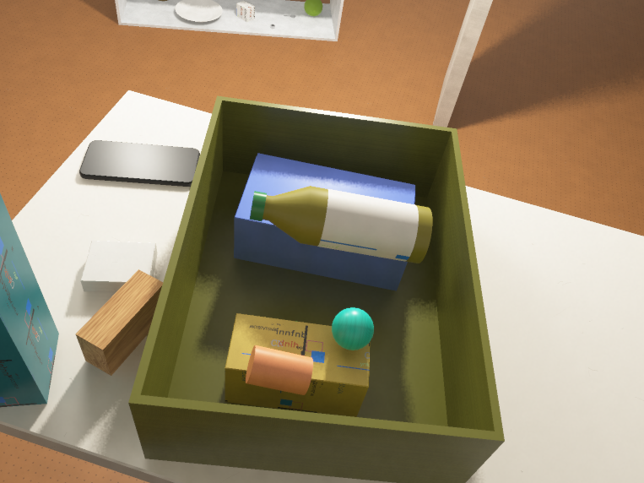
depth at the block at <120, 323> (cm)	57
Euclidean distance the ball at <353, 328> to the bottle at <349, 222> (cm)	11
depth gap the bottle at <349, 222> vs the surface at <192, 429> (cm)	10
